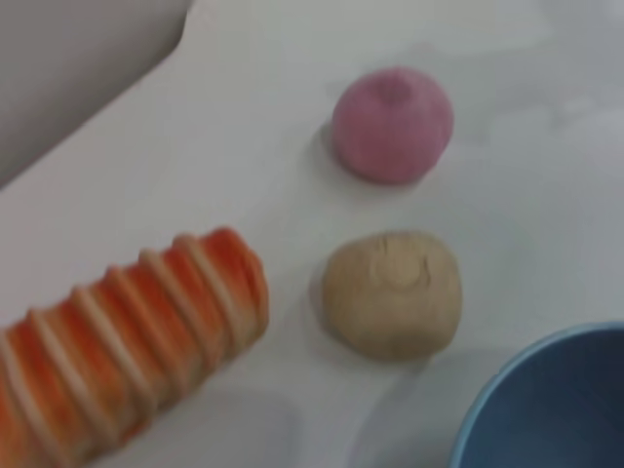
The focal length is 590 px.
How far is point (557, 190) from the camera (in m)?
0.33
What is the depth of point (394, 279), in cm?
24.6
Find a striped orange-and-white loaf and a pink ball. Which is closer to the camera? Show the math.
Striped orange-and-white loaf: at (94, 363), depth ≈ 22.1 cm
Pink ball: at (393, 116), depth ≈ 29.7 cm
Depths: 22.1 < 29.7
Answer: striped orange-and-white loaf
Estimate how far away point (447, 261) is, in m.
0.26
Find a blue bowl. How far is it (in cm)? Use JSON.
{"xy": [551, 409], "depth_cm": 22.2}
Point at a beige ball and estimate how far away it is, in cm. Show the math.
Pixel: (391, 283)
Endpoints: (324, 303), (461, 290)
Apparent span = √((461 - 324)² + (303 - 290)²) = 138 px
True span ≈ 5.9 cm
Distance from the camera = focal length · true span / apparent span = 590 · 5.9 / 138 = 25.2 cm
